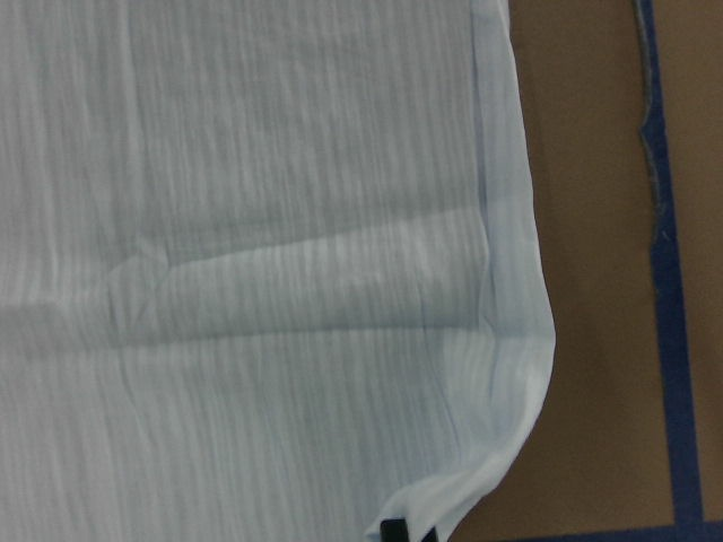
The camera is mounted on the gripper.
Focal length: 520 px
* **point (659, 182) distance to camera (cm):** 18
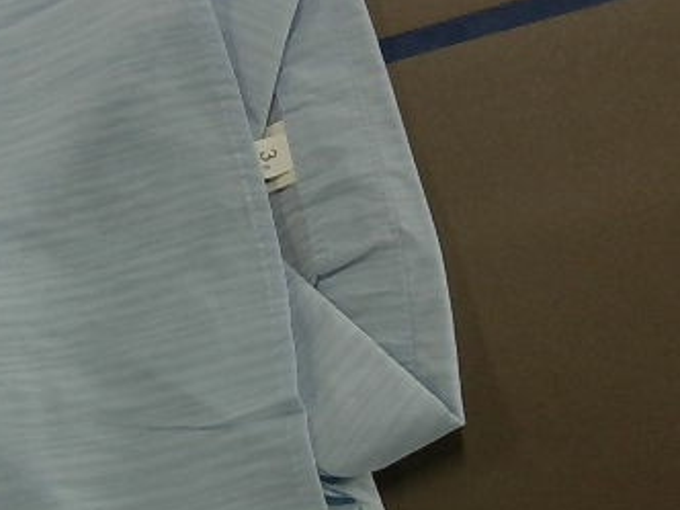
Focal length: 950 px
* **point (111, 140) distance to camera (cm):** 36
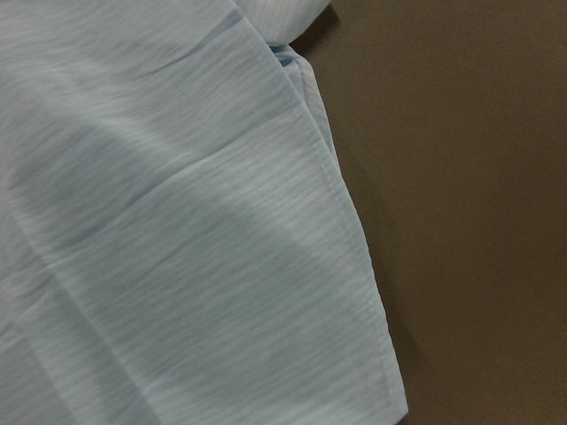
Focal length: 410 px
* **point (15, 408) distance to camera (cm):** 20
